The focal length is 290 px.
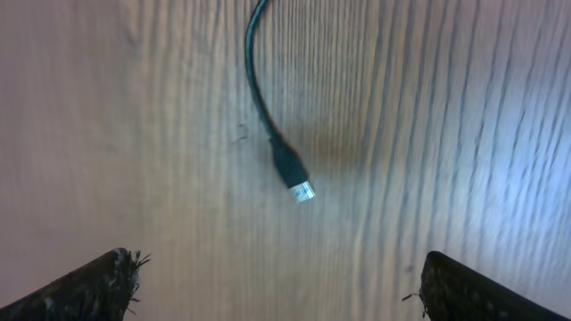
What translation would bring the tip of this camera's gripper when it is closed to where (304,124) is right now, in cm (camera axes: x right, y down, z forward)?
(1.5, -5.8, 9.8)

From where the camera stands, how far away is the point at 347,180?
7.74 inches

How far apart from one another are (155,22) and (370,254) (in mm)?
220

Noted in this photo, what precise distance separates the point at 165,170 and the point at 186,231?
0.05 m

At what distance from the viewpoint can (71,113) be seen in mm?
223

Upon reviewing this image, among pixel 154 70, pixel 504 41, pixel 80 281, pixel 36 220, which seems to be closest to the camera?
pixel 80 281

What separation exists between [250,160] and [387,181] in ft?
0.31

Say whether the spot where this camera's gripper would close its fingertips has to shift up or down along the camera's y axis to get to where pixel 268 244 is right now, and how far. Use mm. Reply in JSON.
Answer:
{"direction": "down", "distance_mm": 30}

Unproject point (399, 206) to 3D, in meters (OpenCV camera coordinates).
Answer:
(0.078, 0.032, 0.194)

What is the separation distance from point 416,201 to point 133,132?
0.685ft

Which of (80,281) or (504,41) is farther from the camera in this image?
(504,41)

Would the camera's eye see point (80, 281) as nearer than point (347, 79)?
Yes

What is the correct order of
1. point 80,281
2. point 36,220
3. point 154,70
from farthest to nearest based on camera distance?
point 36,220
point 154,70
point 80,281

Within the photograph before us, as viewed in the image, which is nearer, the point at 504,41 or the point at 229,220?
the point at 504,41

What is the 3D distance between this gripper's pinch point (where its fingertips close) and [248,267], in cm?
14.3

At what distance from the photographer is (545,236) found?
0.18 m

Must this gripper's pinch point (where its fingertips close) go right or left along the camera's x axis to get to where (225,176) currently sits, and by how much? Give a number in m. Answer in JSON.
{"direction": "left", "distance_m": 0.042}

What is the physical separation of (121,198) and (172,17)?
0.475ft

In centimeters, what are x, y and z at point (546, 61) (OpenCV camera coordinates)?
(14.8, -5.5, 16.1)

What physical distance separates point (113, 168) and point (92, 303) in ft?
0.58

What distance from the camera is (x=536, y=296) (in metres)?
0.19

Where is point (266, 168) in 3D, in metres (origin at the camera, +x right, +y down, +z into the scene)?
(-0.012, 0.006, 0.205)

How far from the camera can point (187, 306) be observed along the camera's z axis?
0.807 feet

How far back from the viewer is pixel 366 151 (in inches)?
7.48

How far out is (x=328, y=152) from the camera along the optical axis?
195 millimetres

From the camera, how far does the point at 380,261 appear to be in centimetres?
20.6

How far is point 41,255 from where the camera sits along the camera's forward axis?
26.3 centimetres
